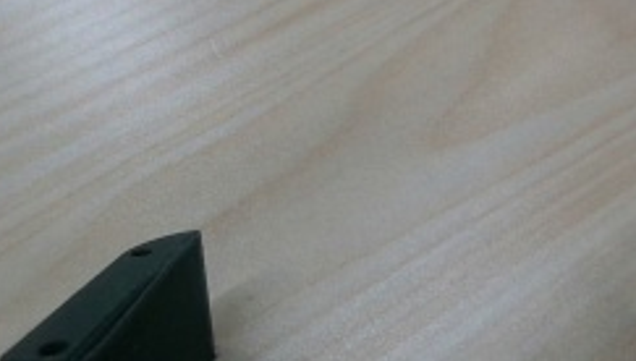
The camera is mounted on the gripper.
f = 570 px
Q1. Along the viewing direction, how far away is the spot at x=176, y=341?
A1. Approx. 7.9cm

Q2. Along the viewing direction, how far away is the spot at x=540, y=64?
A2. Approx. 13.3cm

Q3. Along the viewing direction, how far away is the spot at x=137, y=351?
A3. Approx. 7.0cm

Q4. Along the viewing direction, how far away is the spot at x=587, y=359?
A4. Approx. 9.5cm

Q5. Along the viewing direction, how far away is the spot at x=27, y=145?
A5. Approx. 13.5cm

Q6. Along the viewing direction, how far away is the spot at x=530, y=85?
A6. Approx. 13.0cm

